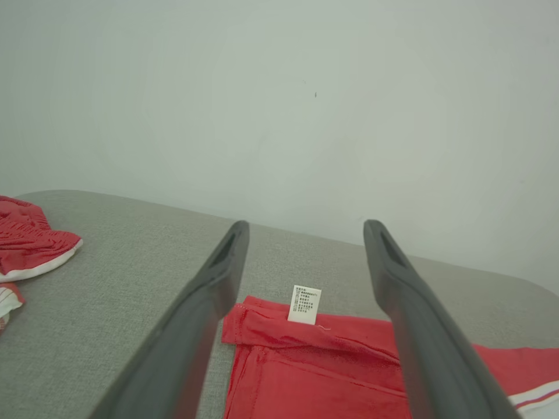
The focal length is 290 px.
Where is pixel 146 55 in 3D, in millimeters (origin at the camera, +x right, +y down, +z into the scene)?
(-251, -293, 559)

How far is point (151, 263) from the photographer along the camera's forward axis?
1.094 feet

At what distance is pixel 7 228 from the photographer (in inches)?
11.77

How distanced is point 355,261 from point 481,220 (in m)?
0.47

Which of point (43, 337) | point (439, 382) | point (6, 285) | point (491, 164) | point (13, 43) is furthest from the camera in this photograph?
point (491, 164)

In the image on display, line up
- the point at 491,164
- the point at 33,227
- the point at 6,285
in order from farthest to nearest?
1. the point at 491,164
2. the point at 33,227
3. the point at 6,285

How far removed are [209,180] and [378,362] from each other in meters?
0.50

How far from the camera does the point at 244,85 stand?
57.8cm

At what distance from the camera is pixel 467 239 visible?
70.3 cm

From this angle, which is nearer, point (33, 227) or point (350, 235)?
point (33, 227)

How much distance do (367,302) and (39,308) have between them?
33.9 centimetres

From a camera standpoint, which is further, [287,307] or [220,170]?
[220,170]

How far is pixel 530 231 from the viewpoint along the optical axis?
27.51 inches

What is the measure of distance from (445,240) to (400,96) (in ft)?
1.27

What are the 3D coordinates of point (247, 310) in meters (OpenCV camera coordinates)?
(-0.028, 0.091, 0.253)

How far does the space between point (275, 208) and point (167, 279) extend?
1.237ft

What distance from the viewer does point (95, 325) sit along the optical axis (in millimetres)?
247

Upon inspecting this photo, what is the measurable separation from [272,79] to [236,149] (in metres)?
0.16

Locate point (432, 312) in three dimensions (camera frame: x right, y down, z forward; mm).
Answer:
(38, 25, 65)

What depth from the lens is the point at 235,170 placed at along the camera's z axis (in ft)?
2.08

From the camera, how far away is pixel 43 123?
0.59 metres

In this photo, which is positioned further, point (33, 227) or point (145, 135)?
point (145, 135)

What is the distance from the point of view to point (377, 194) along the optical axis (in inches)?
25.88
